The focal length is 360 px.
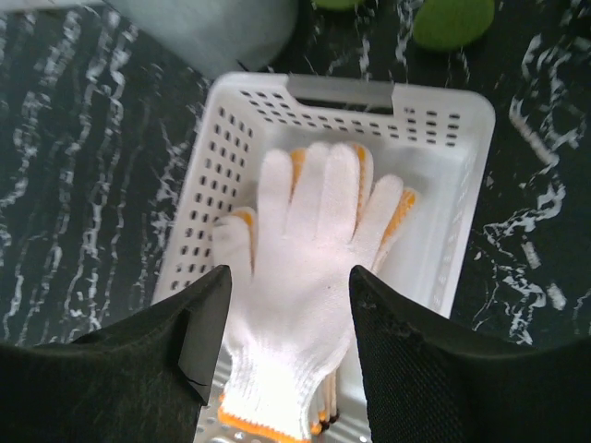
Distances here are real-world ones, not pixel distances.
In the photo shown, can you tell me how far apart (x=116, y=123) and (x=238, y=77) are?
0.776ft

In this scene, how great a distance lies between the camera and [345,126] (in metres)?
0.312

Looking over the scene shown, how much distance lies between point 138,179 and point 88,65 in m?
0.192

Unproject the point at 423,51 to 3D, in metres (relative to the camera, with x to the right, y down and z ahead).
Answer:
(0.114, -0.156, 0.322)

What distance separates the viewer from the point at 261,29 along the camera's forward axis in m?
0.331

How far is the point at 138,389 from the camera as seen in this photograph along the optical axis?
6.1 cm

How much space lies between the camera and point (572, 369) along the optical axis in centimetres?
3.5

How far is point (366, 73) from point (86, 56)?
0.380 meters

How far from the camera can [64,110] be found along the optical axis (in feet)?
1.567

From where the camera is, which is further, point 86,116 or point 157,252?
point 86,116

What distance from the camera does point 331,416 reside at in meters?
0.292

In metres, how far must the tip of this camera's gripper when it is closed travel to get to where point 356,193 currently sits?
0.136

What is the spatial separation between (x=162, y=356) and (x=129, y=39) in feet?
1.631

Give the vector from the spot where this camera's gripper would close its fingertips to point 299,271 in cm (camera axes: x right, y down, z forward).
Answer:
(0.5, 1.7, 13.9)

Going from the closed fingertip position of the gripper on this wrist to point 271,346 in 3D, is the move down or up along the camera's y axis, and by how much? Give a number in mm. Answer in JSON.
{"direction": "down", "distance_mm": 75}

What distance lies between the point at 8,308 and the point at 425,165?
0.532 meters

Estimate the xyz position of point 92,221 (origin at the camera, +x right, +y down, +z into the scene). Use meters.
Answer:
(-0.245, -0.005, 0.433)

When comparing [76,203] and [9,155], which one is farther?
[9,155]

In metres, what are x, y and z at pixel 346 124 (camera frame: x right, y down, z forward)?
(0.043, -0.086, 0.308)

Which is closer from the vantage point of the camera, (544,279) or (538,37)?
(544,279)

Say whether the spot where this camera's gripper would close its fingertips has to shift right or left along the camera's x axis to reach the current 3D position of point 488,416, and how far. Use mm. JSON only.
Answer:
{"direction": "right", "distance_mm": 29}

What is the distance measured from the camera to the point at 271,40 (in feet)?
1.148

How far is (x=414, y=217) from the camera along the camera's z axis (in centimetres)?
28.6

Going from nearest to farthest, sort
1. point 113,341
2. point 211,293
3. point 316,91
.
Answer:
point 113,341 → point 211,293 → point 316,91

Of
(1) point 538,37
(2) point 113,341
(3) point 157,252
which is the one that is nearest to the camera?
(2) point 113,341

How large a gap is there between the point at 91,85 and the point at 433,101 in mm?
437

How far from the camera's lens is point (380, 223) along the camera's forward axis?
0.264 m
